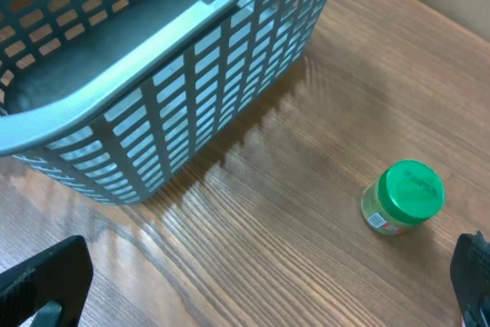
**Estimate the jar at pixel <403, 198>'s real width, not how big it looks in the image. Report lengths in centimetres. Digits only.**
6.3

